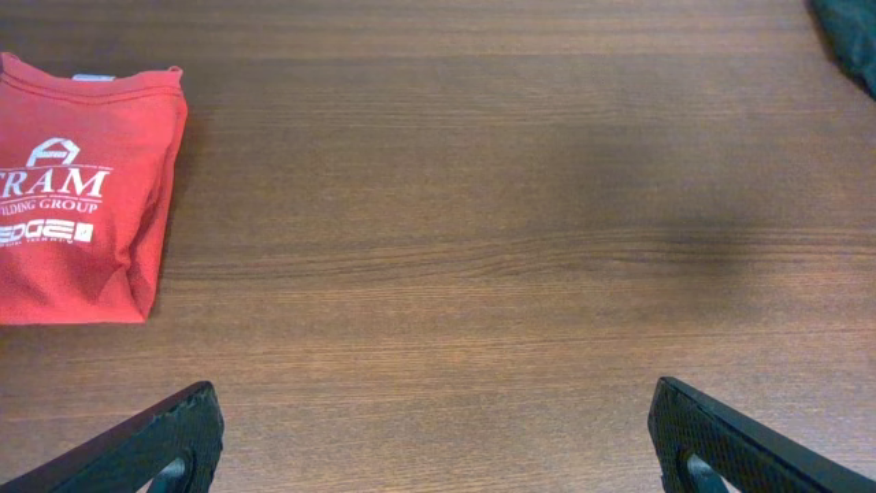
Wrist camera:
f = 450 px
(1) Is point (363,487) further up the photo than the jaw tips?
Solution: No.
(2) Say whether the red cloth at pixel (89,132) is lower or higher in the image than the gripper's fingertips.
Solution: In the image, the red cloth at pixel (89,132) appears higher than the gripper's fingertips.
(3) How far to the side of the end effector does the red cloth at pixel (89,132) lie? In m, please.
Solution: I'd say 0.306 m left.
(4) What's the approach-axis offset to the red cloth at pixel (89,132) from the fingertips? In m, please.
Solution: About 0.318 m, forward only.
